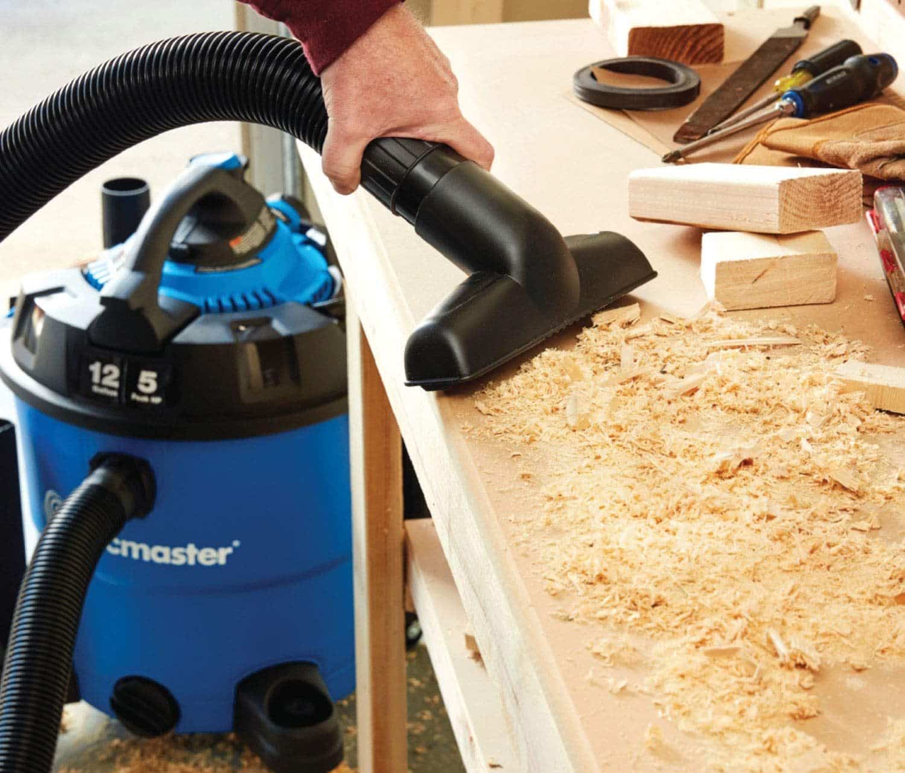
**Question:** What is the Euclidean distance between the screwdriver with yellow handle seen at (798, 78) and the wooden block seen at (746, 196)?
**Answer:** 0.31 m

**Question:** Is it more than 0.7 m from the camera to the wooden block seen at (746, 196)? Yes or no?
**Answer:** Yes

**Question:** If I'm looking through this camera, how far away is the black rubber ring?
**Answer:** 1.44 m

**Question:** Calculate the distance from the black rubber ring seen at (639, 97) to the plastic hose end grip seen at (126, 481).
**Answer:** 0.61 m

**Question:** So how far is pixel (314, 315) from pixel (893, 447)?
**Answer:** 0.76 m

